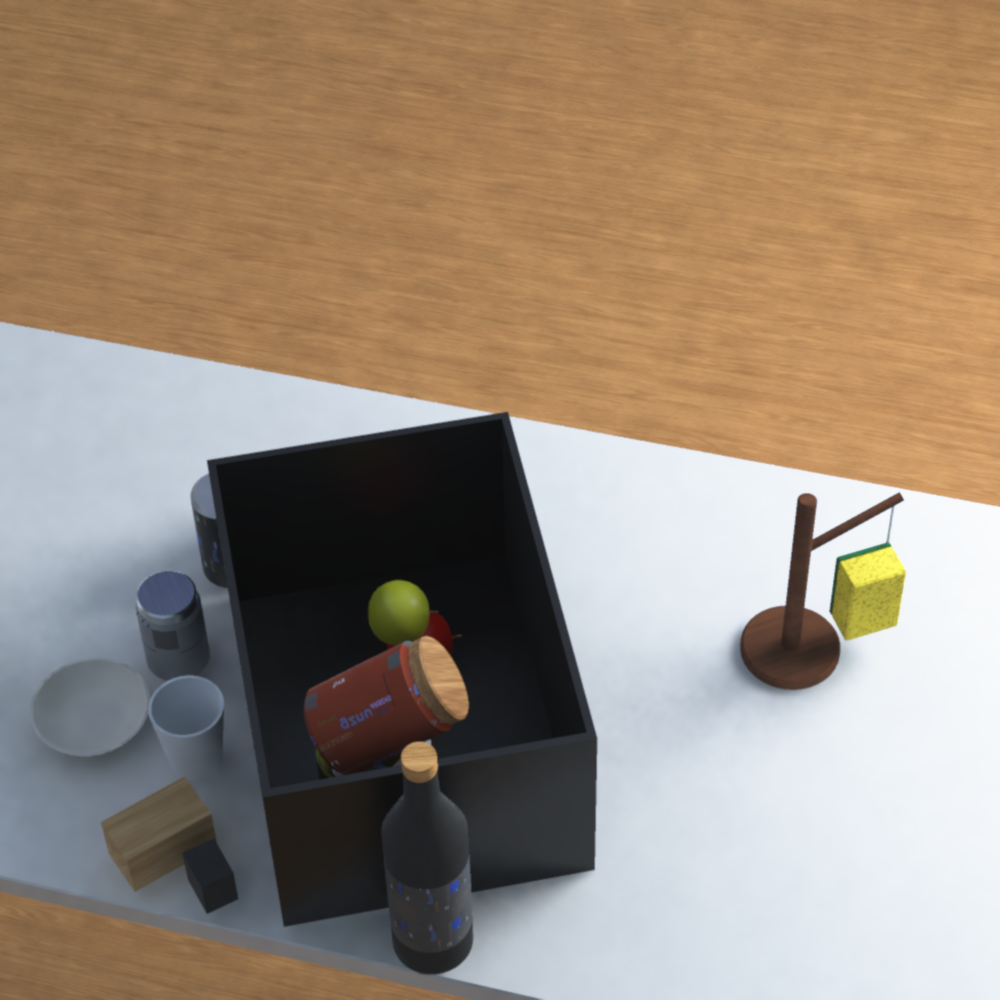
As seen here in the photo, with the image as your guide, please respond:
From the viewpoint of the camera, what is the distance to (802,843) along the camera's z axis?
2.407 metres

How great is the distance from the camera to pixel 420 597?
8.044 ft

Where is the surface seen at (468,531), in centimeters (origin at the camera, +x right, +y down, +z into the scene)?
(-3.3, 3.3, 259.5)

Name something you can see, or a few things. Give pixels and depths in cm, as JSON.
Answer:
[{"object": "bottle", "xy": [427, 870], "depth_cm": 218.5}, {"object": "bowl", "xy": [90, 706], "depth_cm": 252.2}]

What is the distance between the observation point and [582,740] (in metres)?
2.223

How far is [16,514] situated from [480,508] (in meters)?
0.514

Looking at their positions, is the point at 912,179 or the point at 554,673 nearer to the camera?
the point at 554,673

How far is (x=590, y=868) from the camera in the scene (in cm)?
238.9

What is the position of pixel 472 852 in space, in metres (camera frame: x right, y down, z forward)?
(-0.026, 0.327, 2.326)

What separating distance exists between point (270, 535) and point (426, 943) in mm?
478

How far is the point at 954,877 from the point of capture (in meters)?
2.380

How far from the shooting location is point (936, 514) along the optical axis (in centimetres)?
266.8

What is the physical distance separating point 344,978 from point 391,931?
0.924 meters

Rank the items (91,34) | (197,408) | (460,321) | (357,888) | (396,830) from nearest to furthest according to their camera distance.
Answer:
(396,830)
(357,888)
(197,408)
(460,321)
(91,34)

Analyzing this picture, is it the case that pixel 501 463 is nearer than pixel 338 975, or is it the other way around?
pixel 501 463

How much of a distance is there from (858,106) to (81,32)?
4.509 feet

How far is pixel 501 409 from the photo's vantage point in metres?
3.849

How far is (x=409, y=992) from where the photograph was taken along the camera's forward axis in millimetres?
3204
